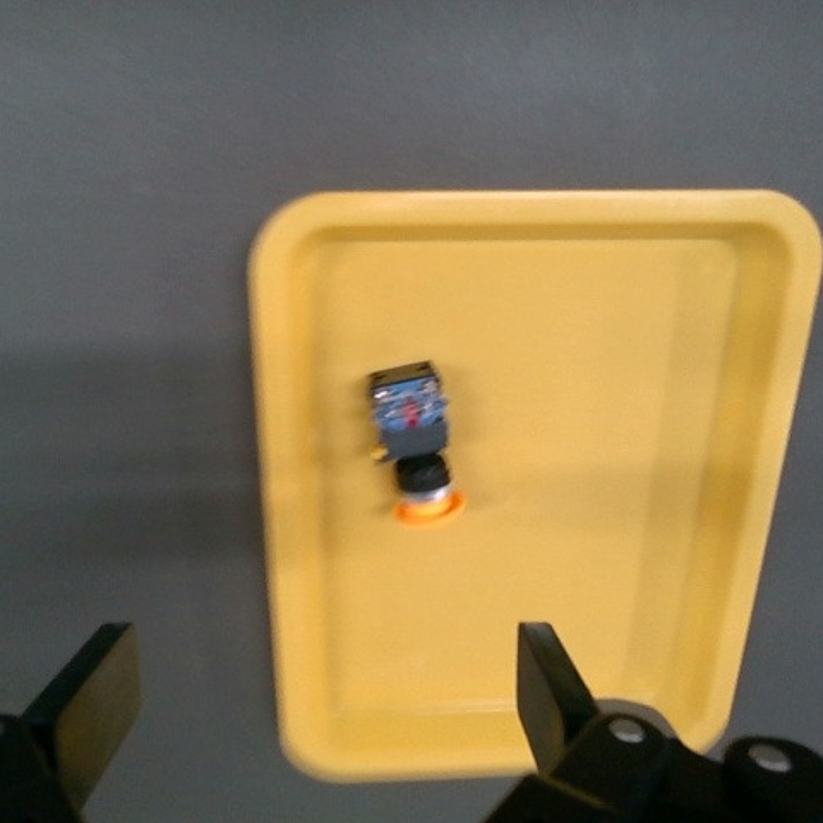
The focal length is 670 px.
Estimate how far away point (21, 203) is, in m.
0.312
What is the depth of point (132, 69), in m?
0.296
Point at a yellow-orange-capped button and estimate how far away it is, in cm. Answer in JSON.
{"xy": [408, 438], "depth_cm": 32.0}
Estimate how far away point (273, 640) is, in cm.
39.4
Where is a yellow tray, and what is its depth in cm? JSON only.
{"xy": [660, 343], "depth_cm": 34.3}
